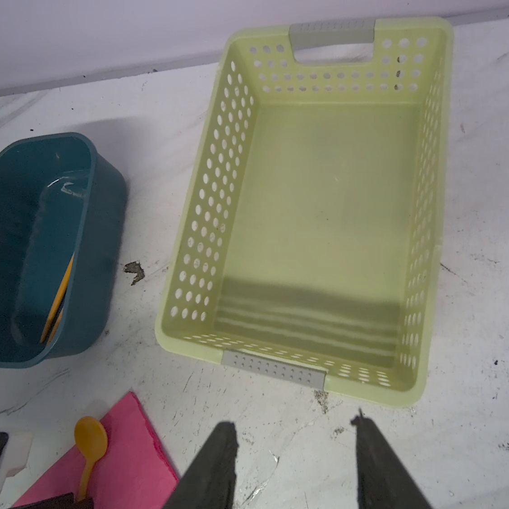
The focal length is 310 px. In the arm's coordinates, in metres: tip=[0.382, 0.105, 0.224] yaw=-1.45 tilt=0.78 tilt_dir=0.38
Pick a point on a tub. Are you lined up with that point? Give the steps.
Tub: pixel (107, 196)
Spot straight below the gripper: (332, 391)
Offset right in the image ≈ -0.256 m
Offset up in the image ≈ 0.190 m
Image right, in the arm's axes = (cos(yaw), sin(yaw)) = (cos(-1.45), sin(-1.45)) = (0.121, -0.993)
Image up, in the arm's axes = (-sin(yaw), cos(yaw)) = (0.993, 0.121)
Move = offset right * image right + offset up * image up = -0.256 * (0.121, -0.993) + 0.190 * (0.993, 0.121) = (0.158, 0.277) m
New position = tip + move = (0.382, 0.105) + (0.158, 0.277) = (0.540, 0.382) m
Distance to move = sqrt(0.158^2 + 0.277^2) = 0.319 m
Lined up (within 0.02 m)? 0.319 >= 0.02, so no
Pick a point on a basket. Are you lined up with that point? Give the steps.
Basket: pixel (209, 211)
Spot straight below the gripper: (332, 391)
Offset right in the image ≈ -0.117 m
Offset up in the image ≈ 0.152 m
Image right, in the arm's axes = (cos(yaw), sin(yaw)) = (cos(-1.45), sin(-1.45)) = (0.121, -0.993)
Image up, in the arm's axes = (-sin(yaw), cos(yaw)) = (0.993, 0.121)
Move = offset right * image right + offset up * image up = -0.117 * (0.121, -0.993) + 0.152 * (0.993, 0.121) = (0.137, 0.135) m
New position = tip + move = (0.382, 0.105) + (0.137, 0.135) = (0.519, 0.240) m
Distance to move = sqrt(0.137^2 + 0.135^2) = 0.192 m
Lined up (within 0.02 m)? 0.192 >= 0.02, so no
